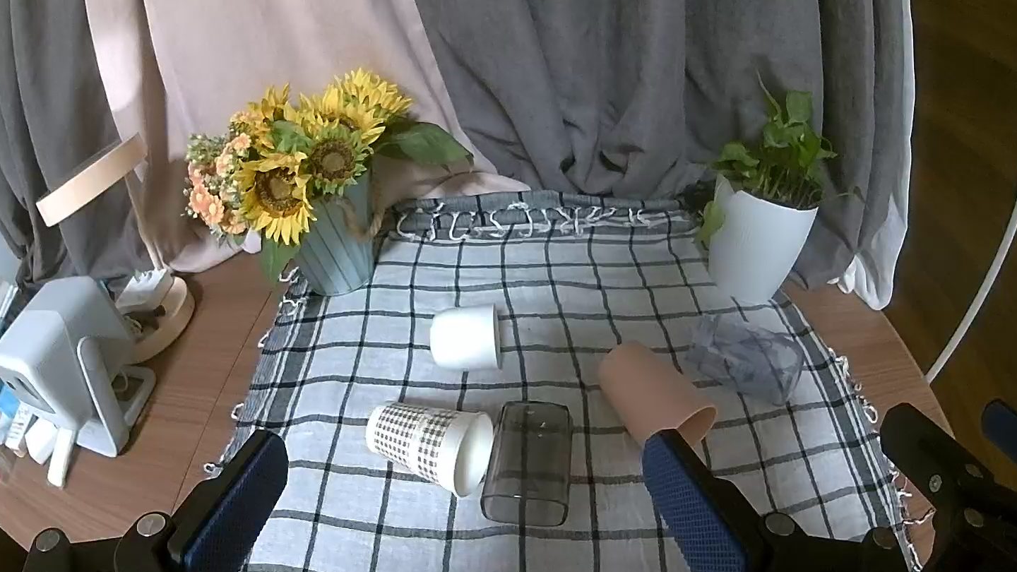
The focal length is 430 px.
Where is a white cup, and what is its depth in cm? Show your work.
Position in the image: (465, 336)
Opposite edges: (429, 342), (499, 336)
Size in pixels = √((499 - 429)² + (342 - 336)²) = 70 px
Real size ≈ 7.0 cm
Distance from the camera = focal length × real size / size in pixels = 430 × 7.0 / 70 = 43.0 cm
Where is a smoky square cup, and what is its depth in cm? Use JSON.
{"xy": [530, 462], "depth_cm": 37.0}
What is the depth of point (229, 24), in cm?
41.4
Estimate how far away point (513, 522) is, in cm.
33.0
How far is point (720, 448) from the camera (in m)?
0.350
